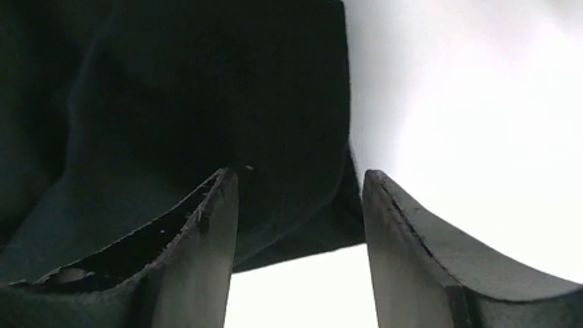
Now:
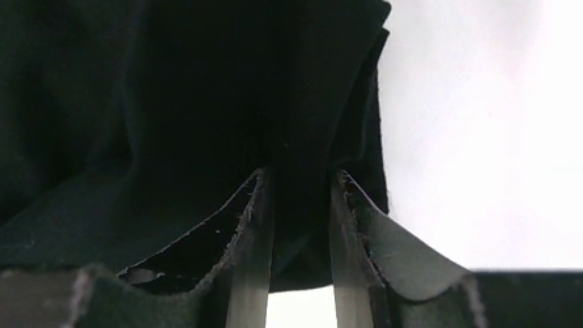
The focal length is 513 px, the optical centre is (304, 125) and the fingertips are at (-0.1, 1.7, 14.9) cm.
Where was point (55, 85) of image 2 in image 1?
[60, 106]
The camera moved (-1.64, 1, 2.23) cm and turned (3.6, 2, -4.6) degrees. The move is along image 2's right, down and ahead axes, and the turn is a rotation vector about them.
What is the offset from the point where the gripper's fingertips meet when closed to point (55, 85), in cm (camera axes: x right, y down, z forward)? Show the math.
Match in image 1: (60, 106)
Lens distortion: small
Corrected for the turn = (60, 106) rotated by (-3.6, -2, 4.6) degrees = (39, 118)
Parallax in y = 118 - 85 = 33 px
Pixels from centre = 118 - 125 = -7 px
Depth = (focal length * move down - pixels from centre * move ahead) / parallax = (513 * 1 - (-7) * 2.23) / 33 = (513 - (-15.61)) / 33 = 528.61 / 33 = 16.0 cm
Right of the camera = (x - centre x) * depth / focal length = (55 - 304) * 16.0 / 513 = -7.8 cm
Down from the camera = (y - centre y) * depth / focal length = (85 - 125) * 16.0 / 513 = -1.2 cm
Offset = (right, down, depth) - fingertips = (-7.8, -1.2, 16.0) - (-0.1, 1.7, 14.9) = (-7.7, -2.9, 1.1) cm
Between the fingers? no
